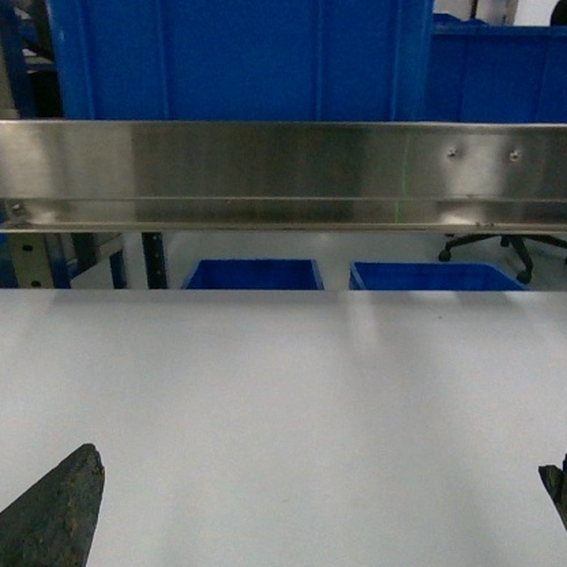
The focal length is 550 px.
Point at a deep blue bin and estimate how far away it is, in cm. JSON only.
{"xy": [138, 60], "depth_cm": 47.1}
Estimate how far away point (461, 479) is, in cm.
36.3
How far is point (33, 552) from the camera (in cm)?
7.6
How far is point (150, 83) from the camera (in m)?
0.48
